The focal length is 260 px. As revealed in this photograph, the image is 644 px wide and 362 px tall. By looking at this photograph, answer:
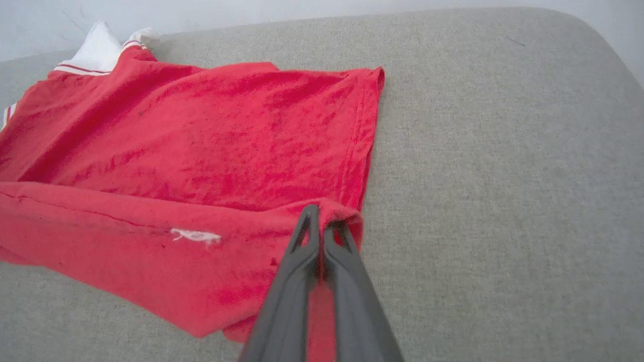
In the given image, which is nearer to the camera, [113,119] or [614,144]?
[614,144]

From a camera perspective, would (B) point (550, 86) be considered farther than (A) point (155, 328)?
Yes

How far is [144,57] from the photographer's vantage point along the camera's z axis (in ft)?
0.900

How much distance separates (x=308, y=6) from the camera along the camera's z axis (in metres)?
0.439

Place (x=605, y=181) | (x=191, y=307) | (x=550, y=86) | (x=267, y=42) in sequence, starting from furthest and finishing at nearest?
(x=267, y=42) > (x=550, y=86) > (x=605, y=181) > (x=191, y=307)

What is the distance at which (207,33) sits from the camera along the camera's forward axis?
0.351m

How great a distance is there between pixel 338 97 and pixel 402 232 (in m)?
0.131

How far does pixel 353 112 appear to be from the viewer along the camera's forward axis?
22.9cm

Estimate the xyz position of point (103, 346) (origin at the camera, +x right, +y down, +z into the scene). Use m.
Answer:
(-0.151, 0.115, 0.176)

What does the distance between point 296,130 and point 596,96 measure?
0.274 metres

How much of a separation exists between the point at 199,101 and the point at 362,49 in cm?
17.8

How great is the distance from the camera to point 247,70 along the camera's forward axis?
25.1 cm

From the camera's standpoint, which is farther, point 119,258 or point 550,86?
point 550,86

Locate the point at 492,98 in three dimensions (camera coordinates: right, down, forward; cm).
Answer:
(15.2, -7.3, 23.2)

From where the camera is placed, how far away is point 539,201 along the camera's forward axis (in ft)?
0.600

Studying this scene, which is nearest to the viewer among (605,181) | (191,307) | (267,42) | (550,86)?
(191,307)

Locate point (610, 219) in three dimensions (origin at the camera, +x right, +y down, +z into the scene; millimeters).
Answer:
(200, 27, 174)

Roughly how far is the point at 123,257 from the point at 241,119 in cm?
13.8

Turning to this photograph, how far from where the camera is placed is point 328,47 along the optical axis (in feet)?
0.962

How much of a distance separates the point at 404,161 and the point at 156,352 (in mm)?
219

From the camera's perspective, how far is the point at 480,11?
0.317 m

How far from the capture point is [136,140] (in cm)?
23.6

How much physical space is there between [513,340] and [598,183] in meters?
0.135
